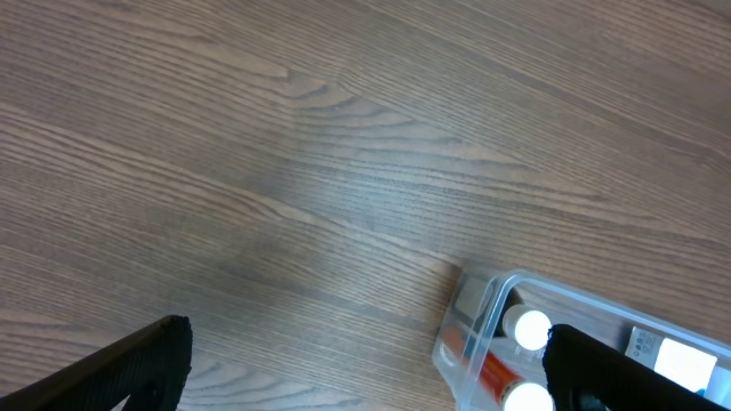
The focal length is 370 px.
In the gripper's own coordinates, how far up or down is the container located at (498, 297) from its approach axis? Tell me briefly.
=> It's 12.3 cm down.
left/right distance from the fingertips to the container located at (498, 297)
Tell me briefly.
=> About 10.5 cm to the right, I think.
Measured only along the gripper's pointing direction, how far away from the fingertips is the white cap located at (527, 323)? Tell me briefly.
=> That'd be 13.7 cm.
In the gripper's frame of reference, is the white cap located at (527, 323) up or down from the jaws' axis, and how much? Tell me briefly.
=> You'd move 12.6 cm down.
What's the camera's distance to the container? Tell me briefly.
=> I'd say 29.5 cm.
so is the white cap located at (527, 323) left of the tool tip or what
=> no
